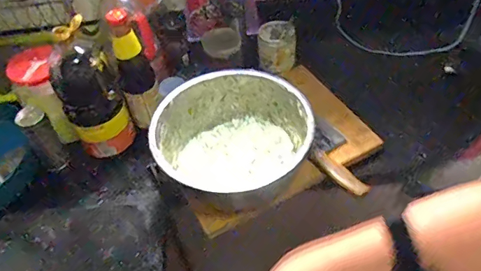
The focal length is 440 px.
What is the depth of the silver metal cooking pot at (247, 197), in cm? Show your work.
Edges: (148, 137), (313, 137)
Real size ≈ 30.0 cm
Apparent size = 313 − 148 = 165 px
Distance from the camera = focal length × real size / apparent size = 440 × 30.0 / 165 = 80.0 cm
